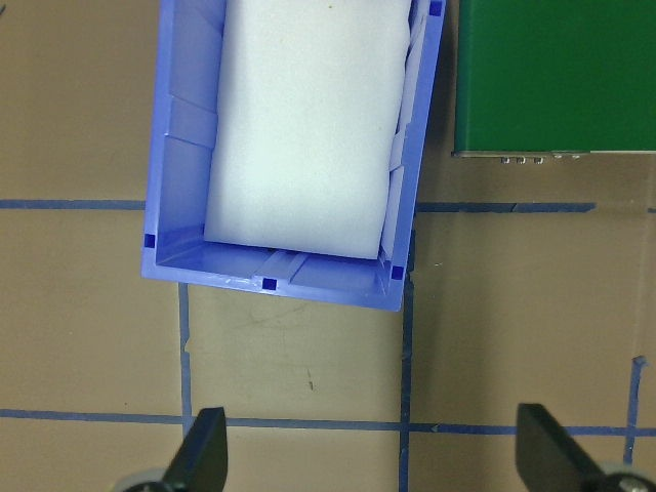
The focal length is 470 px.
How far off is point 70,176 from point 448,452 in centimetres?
50.2

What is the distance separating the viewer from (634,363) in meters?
0.489

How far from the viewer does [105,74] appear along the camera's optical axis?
48.5 cm

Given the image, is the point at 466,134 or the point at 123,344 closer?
the point at 466,134

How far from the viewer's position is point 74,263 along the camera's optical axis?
51.4 centimetres

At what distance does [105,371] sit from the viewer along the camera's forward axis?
0.528m

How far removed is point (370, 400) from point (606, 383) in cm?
24.7

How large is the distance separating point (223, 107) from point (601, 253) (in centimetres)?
39.9

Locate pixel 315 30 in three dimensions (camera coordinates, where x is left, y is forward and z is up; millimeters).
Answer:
(16, 434, 198)

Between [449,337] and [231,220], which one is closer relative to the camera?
[231,220]

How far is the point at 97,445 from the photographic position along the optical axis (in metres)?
0.542

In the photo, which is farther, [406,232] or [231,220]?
[231,220]

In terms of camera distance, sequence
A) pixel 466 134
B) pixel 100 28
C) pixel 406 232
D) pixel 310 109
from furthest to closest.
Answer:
pixel 100 28, pixel 310 109, pixel 466 134, pixel 406 232

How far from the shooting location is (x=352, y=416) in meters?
0.517

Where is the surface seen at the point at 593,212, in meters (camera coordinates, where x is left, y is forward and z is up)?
(-0.261, 0.472, 0.034)

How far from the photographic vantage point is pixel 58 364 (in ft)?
1.742

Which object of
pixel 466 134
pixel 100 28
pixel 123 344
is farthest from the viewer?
pixel 123 344

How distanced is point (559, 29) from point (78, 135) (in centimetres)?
46.9

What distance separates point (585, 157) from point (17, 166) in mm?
586

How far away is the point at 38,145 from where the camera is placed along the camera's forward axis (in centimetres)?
49.9

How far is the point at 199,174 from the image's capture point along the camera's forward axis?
1.405 feet

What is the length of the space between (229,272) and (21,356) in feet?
1.069

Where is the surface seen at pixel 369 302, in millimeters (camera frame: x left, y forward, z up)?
(-29, 363, -43)
